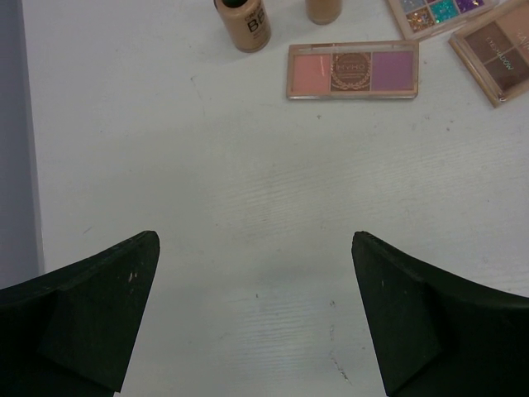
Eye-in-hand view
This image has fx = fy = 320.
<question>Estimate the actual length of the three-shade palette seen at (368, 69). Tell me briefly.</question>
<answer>10.4 centimeters or so.</answer>
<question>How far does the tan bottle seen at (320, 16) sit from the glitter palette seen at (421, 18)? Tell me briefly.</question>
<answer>I'd say 8.2 centimeters.</answer>
